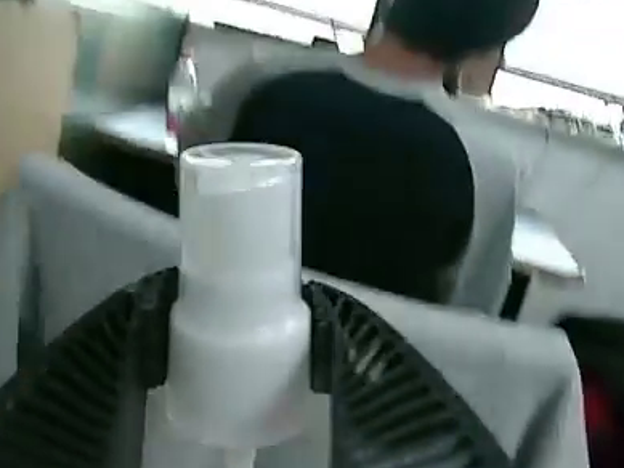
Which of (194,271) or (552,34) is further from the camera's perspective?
(552,34)

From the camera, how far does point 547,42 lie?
187.5 centimetres

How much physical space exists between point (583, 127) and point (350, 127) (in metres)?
1.337

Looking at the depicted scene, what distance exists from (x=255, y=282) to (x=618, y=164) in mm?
1977

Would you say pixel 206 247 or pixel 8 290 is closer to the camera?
pixel 206 247

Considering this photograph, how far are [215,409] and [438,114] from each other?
26.47 inches

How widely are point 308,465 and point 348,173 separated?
324mm

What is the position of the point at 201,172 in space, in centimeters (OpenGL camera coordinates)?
(-1.8, 1.0, -11.5)

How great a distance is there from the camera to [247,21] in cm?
182.5

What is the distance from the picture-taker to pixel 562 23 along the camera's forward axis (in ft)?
6.103

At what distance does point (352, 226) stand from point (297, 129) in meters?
0.118

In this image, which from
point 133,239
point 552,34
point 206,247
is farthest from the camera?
point 552,34

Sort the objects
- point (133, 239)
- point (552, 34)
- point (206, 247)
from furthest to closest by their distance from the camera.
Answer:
point (552, 34)
point (133, 239)
point (206, 247)

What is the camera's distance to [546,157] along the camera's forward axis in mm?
1941

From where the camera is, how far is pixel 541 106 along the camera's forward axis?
6.275 feet

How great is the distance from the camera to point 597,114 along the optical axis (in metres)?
1.904

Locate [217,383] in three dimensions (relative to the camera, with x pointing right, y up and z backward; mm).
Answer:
(-16, -25, -121)

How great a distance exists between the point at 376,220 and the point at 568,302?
4.481 feet

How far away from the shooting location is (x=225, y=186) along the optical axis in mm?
114

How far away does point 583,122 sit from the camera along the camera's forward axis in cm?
191.3

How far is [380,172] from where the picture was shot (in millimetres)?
754

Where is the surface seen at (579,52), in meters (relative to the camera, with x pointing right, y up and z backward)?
(0.668, 0.458, -1.874)
